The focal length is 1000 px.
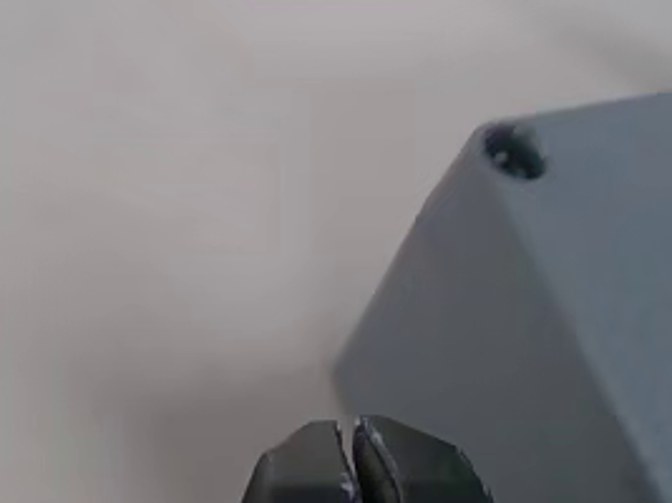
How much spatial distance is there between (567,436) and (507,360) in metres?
0.012

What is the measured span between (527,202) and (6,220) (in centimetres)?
8.3

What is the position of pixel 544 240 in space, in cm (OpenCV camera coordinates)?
(2.3, -0.1, 11.2)

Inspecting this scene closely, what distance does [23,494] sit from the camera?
13.0 cm

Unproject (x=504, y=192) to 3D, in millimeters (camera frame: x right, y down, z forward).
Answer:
(19, -6, 114)

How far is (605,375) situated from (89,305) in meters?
0.080

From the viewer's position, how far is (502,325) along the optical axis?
117 mm

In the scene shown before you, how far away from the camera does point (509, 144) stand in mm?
119

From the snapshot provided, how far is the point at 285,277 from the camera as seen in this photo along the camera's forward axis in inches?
6.42

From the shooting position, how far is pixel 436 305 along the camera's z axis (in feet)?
0.421

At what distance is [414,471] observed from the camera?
8.1 cm

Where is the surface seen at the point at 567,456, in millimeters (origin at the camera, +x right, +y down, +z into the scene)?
(25, 23, 110)

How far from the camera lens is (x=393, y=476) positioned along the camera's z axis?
8.0cm

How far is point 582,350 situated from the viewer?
10.6 centimetres

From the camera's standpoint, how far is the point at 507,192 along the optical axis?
11.4 cm
